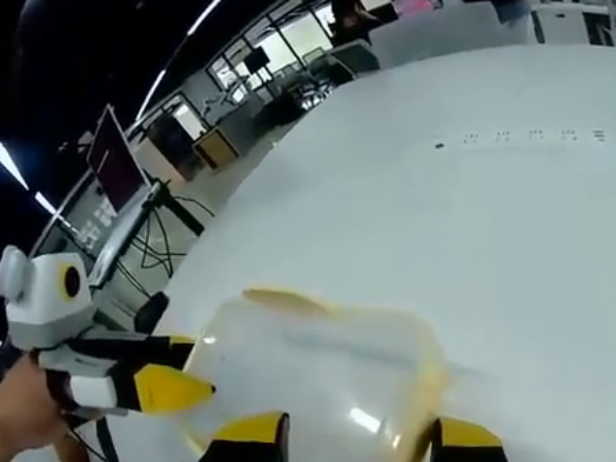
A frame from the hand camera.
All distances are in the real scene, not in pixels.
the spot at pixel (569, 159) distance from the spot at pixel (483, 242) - 14.9 cm
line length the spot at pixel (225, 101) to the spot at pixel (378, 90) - 441.9 cm
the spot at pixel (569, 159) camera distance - 19.8 cm
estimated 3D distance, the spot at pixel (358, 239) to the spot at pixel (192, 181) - 506.6 cm
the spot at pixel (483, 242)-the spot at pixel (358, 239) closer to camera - The spot at pixel (483, 242)
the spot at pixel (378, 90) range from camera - 68.0 cm
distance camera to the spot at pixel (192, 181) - 481.1 cm
